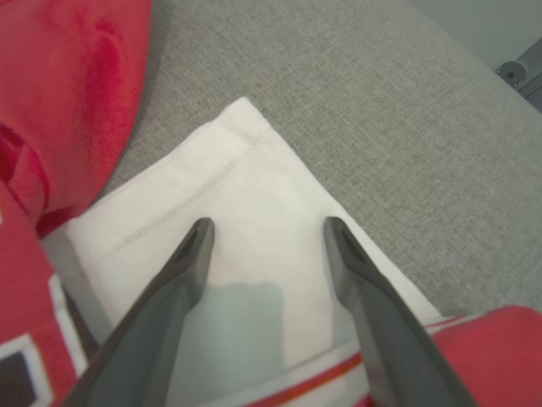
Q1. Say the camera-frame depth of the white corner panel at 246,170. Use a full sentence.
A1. The z-distance from the camera to the white corner panel at 246,170 is 12.3 cm.

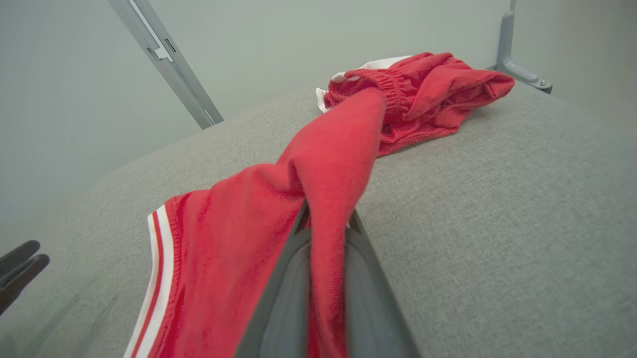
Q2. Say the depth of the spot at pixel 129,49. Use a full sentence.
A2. The z-distance from the camera to the spot at pixel 129,49 is 53.2 cm.

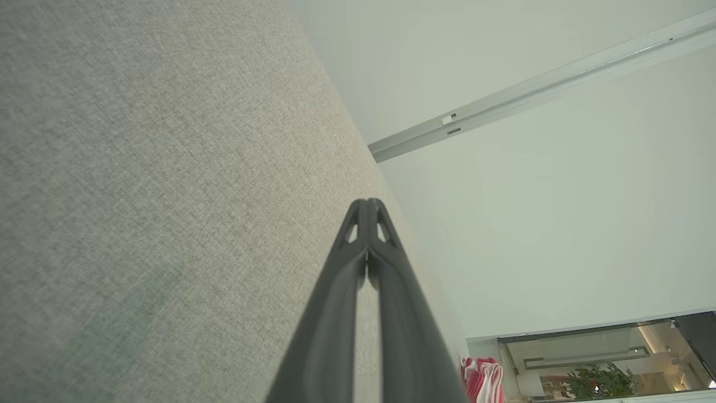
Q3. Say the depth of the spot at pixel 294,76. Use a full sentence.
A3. The z-distance from the camera to the spot at pixel 294,76 is 27.6 cm.

